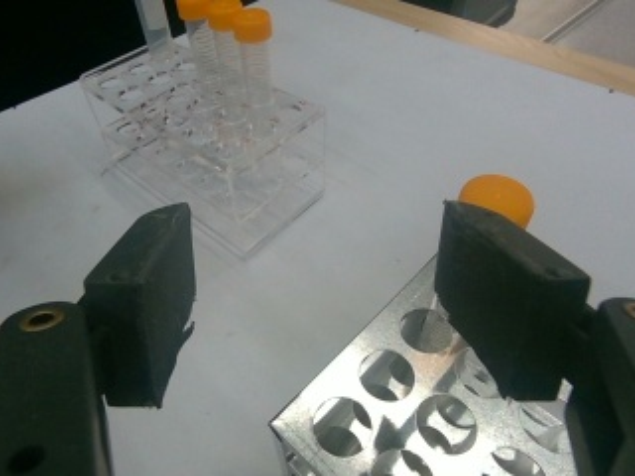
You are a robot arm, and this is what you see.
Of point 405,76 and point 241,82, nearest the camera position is point 241,82.
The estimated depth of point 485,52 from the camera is 45 centimetres.
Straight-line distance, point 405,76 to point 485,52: 10 centimetres.
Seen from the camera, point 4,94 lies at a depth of 50 centimetres.
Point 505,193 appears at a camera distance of 13 centimetres.
